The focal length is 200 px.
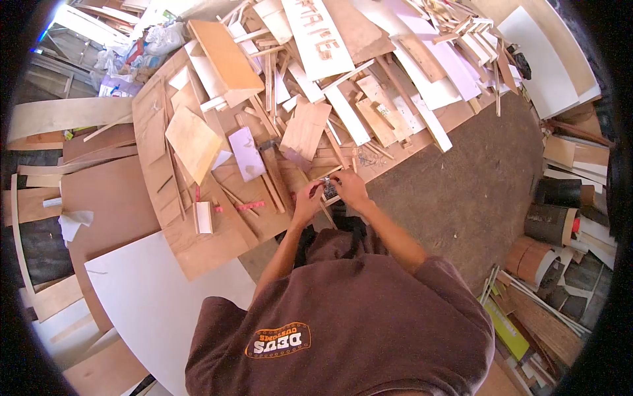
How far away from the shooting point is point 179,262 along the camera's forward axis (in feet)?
2.623

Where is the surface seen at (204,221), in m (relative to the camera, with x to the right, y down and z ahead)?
(-0.442, 0.125, 0.728)

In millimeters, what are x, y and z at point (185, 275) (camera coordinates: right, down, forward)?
(-648, 429, 807)

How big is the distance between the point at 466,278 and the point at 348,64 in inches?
71.34

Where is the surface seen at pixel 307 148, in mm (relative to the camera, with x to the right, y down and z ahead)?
(-22, -144, 684)

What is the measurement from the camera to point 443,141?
621 millimetres

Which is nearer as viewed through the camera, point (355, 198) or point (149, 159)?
point (355, 198)

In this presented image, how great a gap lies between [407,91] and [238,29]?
0.846 m

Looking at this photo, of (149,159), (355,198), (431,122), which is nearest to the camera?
(355,198)

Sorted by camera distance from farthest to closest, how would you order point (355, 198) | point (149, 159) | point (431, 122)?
point (149, 159) > point (431, 122) > point (355, 198)

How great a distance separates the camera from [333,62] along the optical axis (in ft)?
1.752

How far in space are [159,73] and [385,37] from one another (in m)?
1.192

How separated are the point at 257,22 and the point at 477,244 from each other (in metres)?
2.197

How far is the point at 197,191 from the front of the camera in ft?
2.480

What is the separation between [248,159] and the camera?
69.8 centimetres

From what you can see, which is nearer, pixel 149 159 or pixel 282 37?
pixel 282 37

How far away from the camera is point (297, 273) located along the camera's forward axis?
388 millimetres

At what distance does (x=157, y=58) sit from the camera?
1.404 meters

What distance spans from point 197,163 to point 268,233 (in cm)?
35.8

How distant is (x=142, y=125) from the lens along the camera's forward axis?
2.565 feet

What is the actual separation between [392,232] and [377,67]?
597mm

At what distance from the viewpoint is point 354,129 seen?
0.661m

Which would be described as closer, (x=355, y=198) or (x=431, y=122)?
(x=355, y=198)
